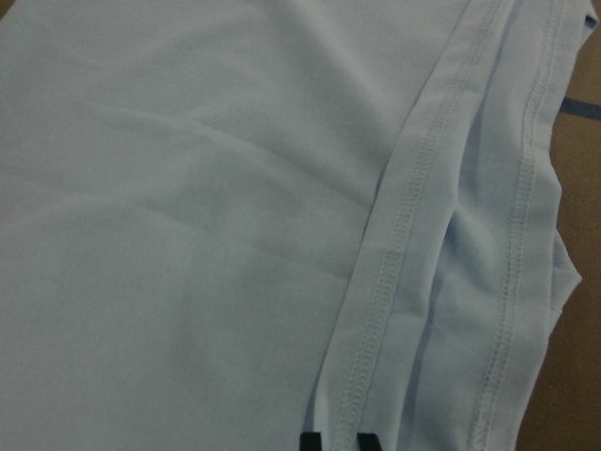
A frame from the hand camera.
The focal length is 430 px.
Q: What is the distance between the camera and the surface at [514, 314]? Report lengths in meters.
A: Its depth is about 0.187 meters.
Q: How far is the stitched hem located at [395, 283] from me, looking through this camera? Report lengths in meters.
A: It's 0.196 meters away.
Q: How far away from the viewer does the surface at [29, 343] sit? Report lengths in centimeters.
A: 19.6 centimeters.
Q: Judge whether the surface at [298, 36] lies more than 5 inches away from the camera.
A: yes
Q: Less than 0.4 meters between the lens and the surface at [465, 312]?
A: yes
